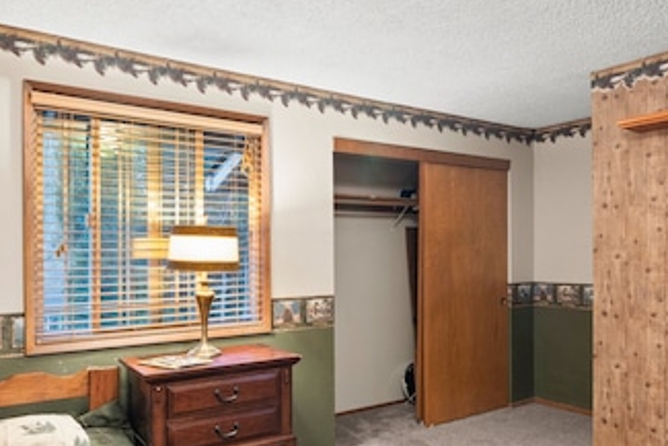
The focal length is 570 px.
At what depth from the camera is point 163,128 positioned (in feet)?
10.6

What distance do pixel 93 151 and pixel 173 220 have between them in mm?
540

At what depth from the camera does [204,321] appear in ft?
9.81

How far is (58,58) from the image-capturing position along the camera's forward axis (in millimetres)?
2912

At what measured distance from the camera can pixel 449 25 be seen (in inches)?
108

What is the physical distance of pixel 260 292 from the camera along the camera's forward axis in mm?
3504

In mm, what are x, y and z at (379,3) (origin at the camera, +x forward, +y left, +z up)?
(2485, -191, 919)

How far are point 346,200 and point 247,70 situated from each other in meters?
1.45

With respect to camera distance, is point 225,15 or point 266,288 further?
point 266,288

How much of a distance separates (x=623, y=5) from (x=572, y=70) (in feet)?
3.06

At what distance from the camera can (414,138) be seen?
4306 millimetres

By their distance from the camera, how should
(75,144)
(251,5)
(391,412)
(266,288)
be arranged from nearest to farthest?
(251,5), (75,144), (266,288), (391,412)

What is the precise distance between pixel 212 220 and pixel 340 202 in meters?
1.37

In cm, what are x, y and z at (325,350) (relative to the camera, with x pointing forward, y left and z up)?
(369, 5, -84)

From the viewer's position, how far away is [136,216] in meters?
3.10

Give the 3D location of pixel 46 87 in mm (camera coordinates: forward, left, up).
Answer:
(2857, 1399, 652)

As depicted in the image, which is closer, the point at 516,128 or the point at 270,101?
the point at 270,101

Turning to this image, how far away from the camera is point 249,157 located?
11.6 ft

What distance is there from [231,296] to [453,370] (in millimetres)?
2000

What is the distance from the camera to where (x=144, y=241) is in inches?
116

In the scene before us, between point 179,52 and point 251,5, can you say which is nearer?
point 251,5

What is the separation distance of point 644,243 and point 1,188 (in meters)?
3.31

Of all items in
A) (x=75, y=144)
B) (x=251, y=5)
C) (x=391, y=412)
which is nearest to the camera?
(x=251, y=5)
